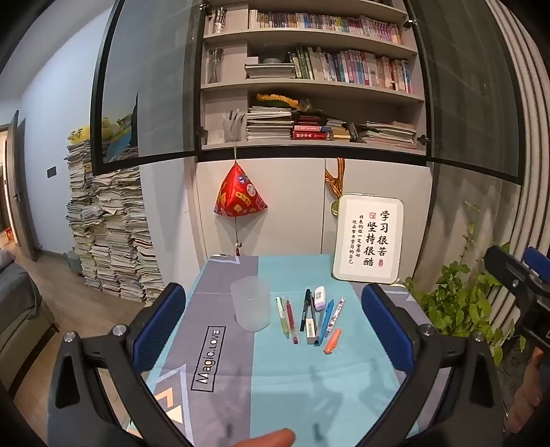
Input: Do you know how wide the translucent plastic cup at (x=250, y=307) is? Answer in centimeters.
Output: About 7.2 cm
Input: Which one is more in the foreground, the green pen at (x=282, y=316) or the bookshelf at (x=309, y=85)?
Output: The green pen
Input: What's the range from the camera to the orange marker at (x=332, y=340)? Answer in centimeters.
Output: About 35.1 cm
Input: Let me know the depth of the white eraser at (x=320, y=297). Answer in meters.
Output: About 0.461 m
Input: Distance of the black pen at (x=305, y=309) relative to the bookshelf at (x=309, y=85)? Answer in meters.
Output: About 0.830 m
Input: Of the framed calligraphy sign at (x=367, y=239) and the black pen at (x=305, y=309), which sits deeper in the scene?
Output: The framed calligraphy sign
